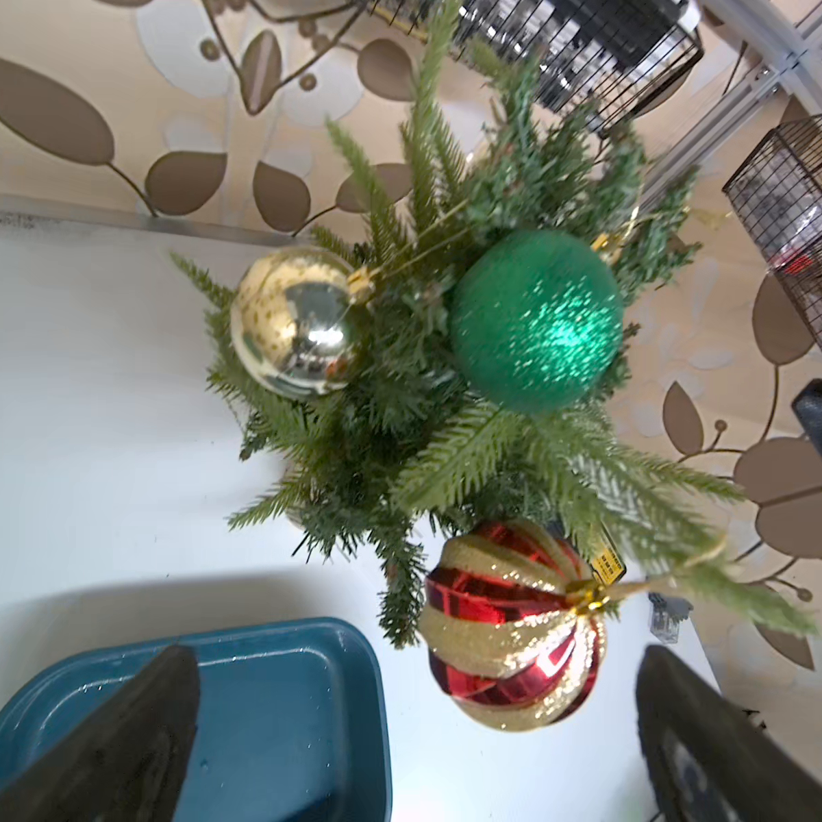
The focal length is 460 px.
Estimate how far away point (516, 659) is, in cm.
15.4
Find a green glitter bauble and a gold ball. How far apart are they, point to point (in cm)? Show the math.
Green glitter bauble: at (536, 303), depth ≈ 13.9 cm
Gold ball: at (294, 340), depth ≈ 16.5 cm
Difference in the image plane ≈ 8.1 cm
Depth difference = 16.5 − 13.9 = 2.6 cm
Straight-line distance = √(difference in the image plane² + depth difference²) = √(8.1² + 2.6²) = 8.5 cm
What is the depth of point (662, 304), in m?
0.75
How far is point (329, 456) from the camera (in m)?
0.24
